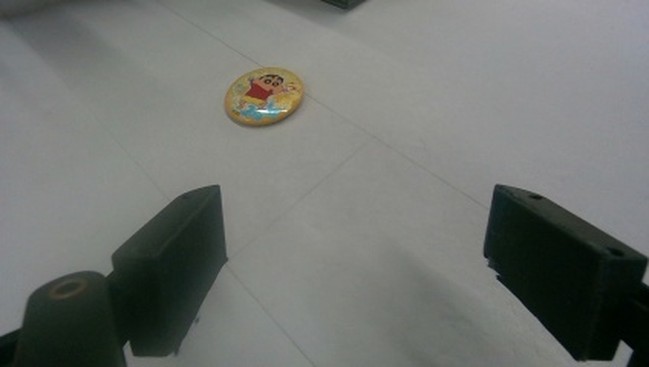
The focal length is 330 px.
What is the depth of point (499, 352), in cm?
11.1
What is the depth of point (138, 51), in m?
0.226
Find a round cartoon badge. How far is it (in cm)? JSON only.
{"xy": [264, 94], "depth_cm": 18.1}
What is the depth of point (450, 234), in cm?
13.6
